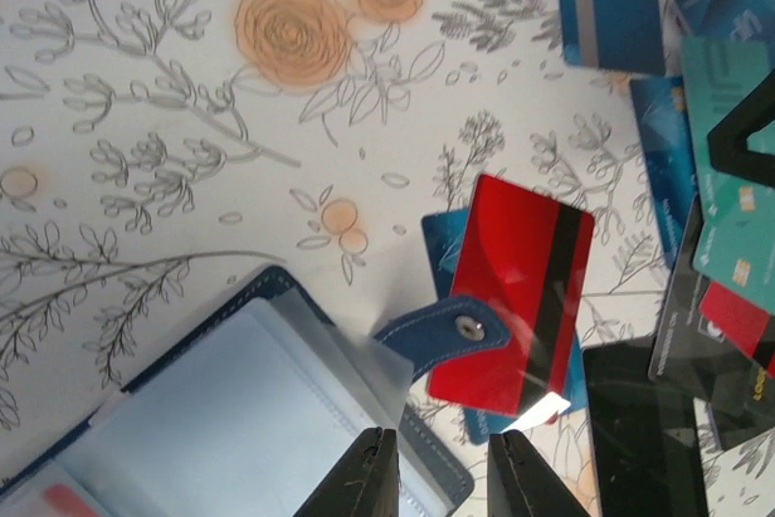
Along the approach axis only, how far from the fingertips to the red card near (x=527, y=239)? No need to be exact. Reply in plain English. The red card near (x=527, y=239) is 12 centimeters ahead.
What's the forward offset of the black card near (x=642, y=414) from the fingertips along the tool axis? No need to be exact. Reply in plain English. Estimated 10 centimeters.
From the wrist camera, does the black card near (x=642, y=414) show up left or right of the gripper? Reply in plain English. Right.
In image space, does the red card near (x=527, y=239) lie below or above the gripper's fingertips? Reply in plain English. The red card near (x=527, y=239) appears above the gripper's fingertips in the photo.
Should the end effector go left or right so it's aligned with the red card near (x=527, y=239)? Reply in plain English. Going by the photo, right.
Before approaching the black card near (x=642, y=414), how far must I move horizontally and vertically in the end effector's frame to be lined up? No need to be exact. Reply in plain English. Go 8 centimeters right and 8 centimeters down.
